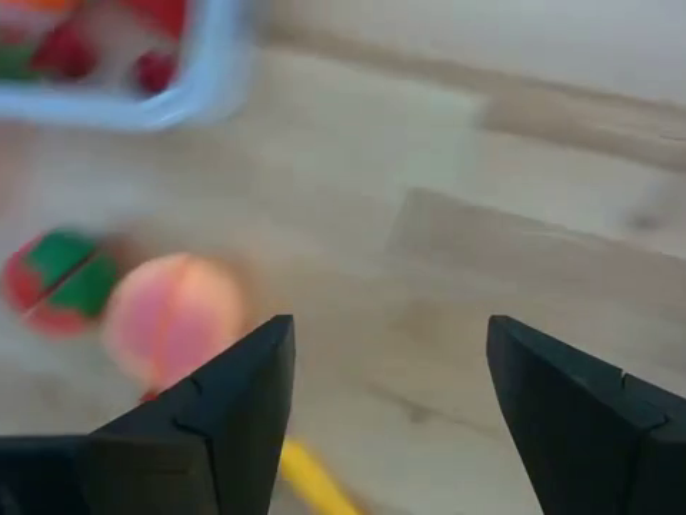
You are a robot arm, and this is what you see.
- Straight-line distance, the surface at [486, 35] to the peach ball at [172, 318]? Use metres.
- They're about 0.169 metres apart.
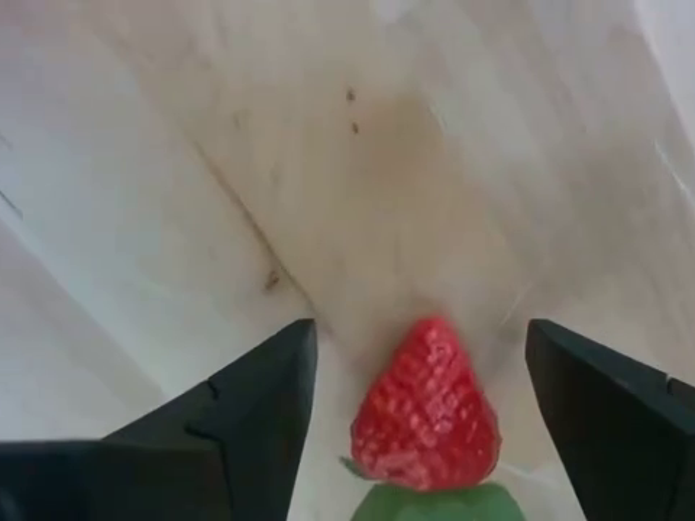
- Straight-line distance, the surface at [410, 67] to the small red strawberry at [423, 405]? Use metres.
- They're about 0.070 metres apart.
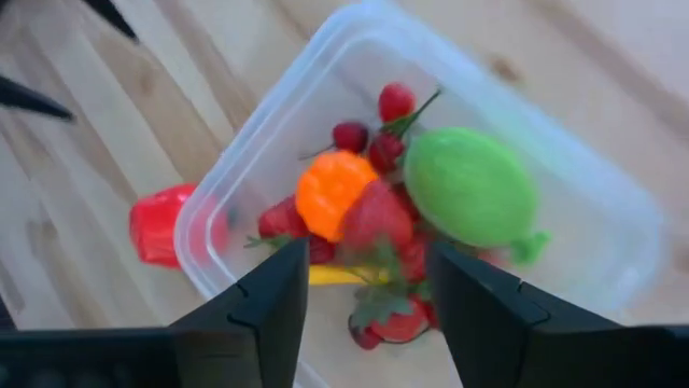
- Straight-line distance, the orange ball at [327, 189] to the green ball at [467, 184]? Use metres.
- They're about 0.074 metres apart.
